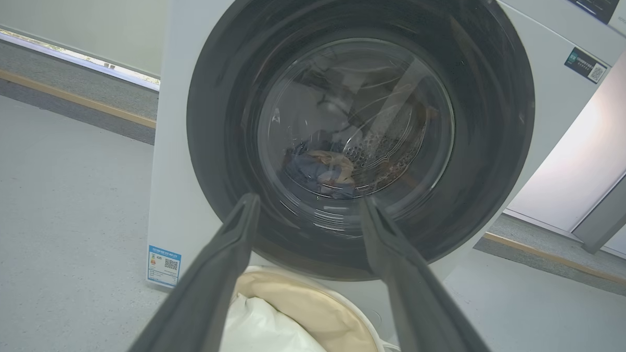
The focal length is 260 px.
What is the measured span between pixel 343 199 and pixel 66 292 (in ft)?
2.028

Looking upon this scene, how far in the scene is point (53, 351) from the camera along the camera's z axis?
1.428ft

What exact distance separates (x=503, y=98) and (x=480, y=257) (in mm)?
1144

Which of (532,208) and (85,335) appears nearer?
(85,335)

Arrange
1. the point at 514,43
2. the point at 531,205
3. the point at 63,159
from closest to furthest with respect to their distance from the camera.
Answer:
the point at 514,43, the point at 63,159, the point at 531,205

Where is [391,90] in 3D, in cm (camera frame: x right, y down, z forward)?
(12.2, -13.3, 39.6)

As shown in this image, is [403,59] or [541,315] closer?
[403,59]

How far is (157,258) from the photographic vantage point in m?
0.535

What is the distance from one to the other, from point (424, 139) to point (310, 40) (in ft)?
0.796

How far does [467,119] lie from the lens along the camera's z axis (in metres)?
0.373

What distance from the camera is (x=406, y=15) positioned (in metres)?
0.311

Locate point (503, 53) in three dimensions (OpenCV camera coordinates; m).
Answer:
(0.230, -0.149, 0.298)

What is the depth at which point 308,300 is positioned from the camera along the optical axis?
1.673 feet

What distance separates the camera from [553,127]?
1.246 feet

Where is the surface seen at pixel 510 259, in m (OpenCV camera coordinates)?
(1.013, 0.433, 1.287)

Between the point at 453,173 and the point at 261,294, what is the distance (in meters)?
0.424

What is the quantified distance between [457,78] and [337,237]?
1.030 ft

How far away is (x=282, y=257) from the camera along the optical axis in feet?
1.483

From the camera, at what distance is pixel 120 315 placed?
1.726 feet

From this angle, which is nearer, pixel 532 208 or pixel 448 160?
pixel 448 160

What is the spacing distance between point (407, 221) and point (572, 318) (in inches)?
48.10

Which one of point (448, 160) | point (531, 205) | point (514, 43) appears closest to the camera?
point (514, 43)

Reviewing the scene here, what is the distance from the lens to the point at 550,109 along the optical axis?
0.367 metres
